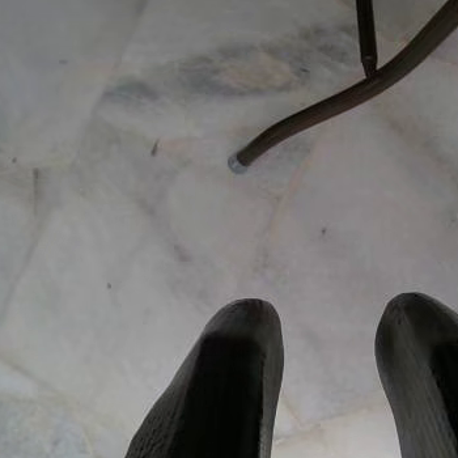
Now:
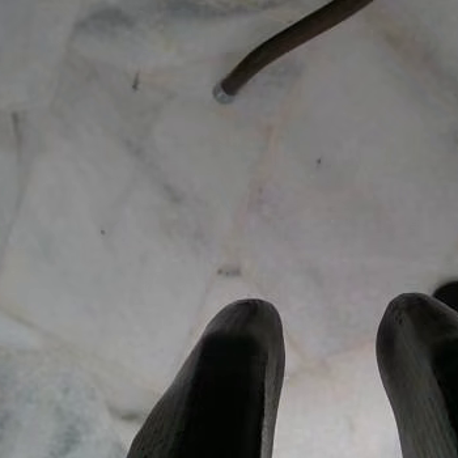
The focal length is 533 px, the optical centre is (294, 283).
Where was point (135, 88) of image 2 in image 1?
[153, 154]
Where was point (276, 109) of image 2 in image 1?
[286, 181]
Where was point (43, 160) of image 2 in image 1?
[59, 214]
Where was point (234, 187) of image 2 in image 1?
[241, 251]
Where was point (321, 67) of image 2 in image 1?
[329, 146]
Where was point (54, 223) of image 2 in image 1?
[62, 274]
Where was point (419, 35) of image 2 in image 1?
[421, 124]
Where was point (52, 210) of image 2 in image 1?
[62, 262]
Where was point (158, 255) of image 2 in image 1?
[162, 312]
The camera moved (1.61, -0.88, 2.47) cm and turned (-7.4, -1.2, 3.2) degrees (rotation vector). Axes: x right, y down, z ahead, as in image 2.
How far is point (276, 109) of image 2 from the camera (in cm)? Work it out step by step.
Match in image 1: (286, 181)
Lens distortion: small
Without the rotation = (286, 181) rotated by (7.4, 1.2, -3.2) degrees = (289, 108)
Shift in x = 289 - 276 = 13 px
Pixels from centre = 289 - 294 = -5 px
Depth = (focal length · move right - pixels from centre · move ahead) / shift = (533 · 1.61 - (-5) · 2.47) / 13 = (858.13 - (-12.35)) / 13 = 870.48 / 13 = 67.0 cm
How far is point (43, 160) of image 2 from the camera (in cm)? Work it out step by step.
Match in image 1: (59, 214)
Lens distortion: small
Without the rotation = (59, 214) rotated by (7.4, 1.2, -3.2) degrees = (61, 157)
Shift in x = 61 - 43 = 18 px
Pixels from centre = 61 - 294 = -233 px
Depth = (focal length · move right - pixels from centre · move ahead) / shift = (533 · 1.61 - (-233) · 2.47) / 18 = (858.13 - (-575.51)) / 18 = 1433.64 / 18 = 79.6 cm
